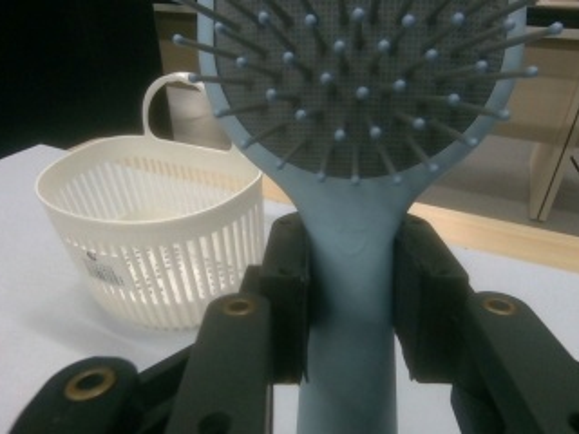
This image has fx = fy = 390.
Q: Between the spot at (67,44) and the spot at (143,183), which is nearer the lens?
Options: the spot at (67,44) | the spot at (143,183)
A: the spot at (143,183)
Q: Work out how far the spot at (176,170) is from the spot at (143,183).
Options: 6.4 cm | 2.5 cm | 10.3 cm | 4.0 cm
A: 4.0 cm
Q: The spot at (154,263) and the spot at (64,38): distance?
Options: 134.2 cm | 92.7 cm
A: 134.2 cm
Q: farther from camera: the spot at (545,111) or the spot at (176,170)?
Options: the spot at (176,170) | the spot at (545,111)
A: the spot at (545,111)
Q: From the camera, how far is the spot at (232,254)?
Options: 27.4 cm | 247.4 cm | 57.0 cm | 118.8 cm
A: 27.4 cm
